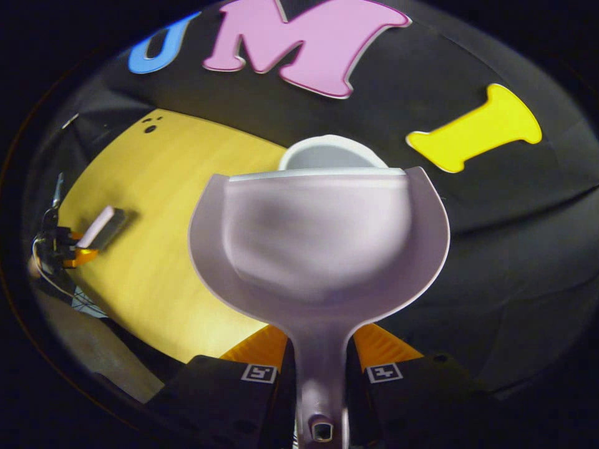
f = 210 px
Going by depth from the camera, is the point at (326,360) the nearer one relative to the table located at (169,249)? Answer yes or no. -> yes
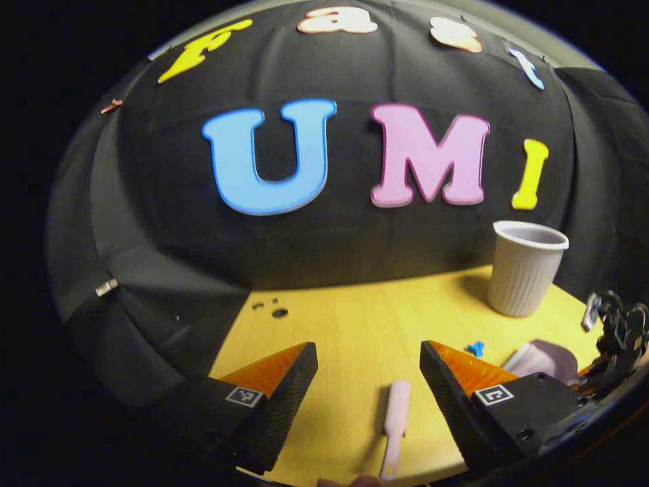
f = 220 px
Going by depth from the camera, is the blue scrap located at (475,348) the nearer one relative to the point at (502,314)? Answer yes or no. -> yes
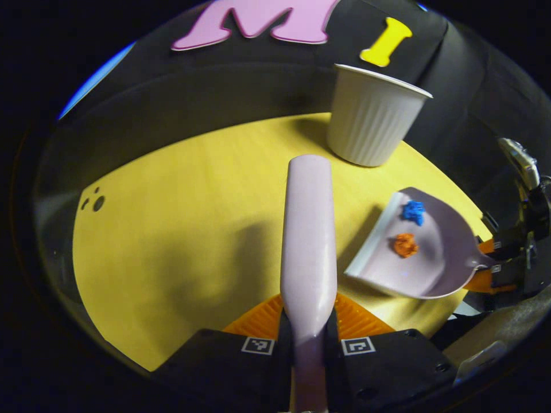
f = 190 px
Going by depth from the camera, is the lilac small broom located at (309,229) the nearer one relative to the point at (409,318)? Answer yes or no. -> yes
